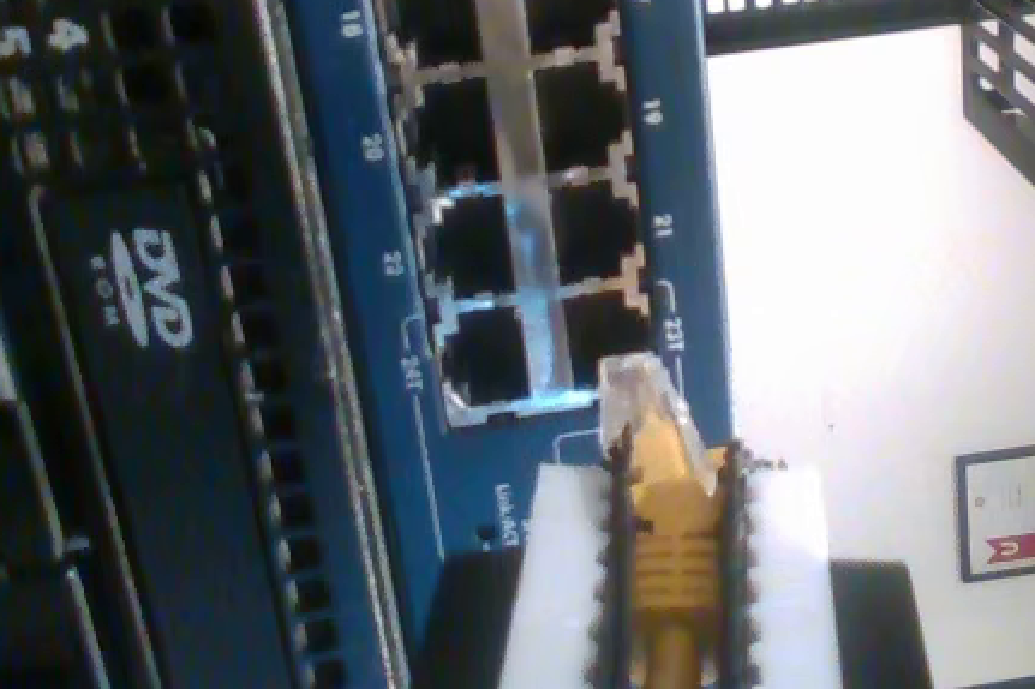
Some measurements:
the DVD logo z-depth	15.3 centimeters
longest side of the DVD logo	1.3 centimeters
